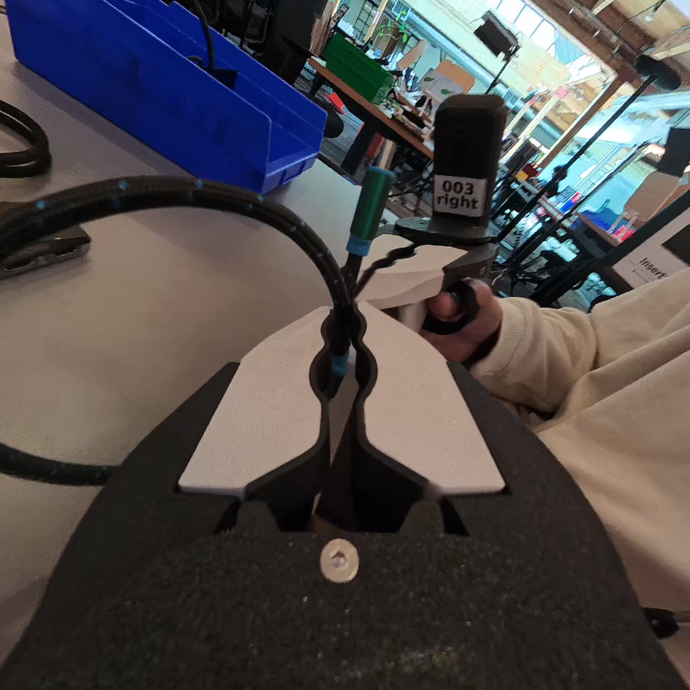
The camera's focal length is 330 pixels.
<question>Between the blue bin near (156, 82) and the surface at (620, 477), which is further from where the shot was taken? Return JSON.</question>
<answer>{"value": "blue bin near (156, 82)"}</answer>
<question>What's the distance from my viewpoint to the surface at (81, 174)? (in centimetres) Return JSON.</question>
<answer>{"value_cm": 27.3}</answer>
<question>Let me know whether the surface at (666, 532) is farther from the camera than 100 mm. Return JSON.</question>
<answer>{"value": true}</answer>
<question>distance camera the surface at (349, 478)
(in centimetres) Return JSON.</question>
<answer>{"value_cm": 22.3}</answer>
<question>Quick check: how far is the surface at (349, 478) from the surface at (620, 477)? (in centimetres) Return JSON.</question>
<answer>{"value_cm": 19.9}</answer>
